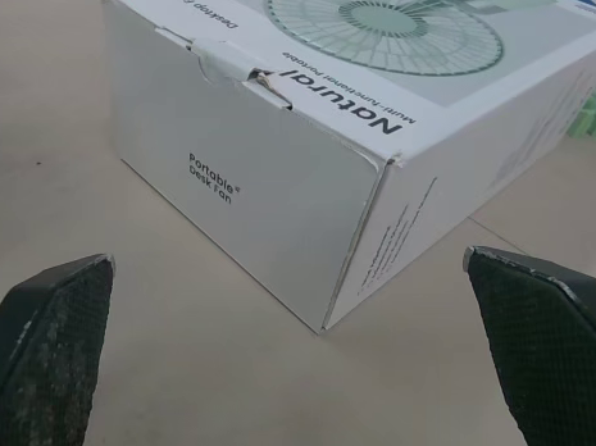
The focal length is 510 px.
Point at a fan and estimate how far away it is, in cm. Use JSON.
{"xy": [386, 27], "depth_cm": 22.7}
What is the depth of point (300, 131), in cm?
16.4
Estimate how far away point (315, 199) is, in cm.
17.3
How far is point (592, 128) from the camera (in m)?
0.347
